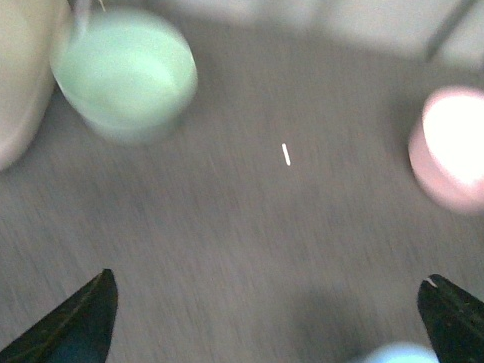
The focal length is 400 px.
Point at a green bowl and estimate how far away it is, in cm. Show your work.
Position in the image: (126, 71)
Edges: (91, 16), (167, 133)
Size in the image = sqrt((167 - 91)^2 + (133 - 16)^2) = 140 px
Real size ≈ 12.7 cm
Depth = focal length * real size / size in the image = 400 * 12.7 / 140 = 36.3 cm
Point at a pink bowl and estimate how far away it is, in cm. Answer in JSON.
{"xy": [475, 162], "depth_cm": 41.6}
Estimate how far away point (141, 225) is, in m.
0.327
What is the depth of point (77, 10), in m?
0.396
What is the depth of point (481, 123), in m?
0.414
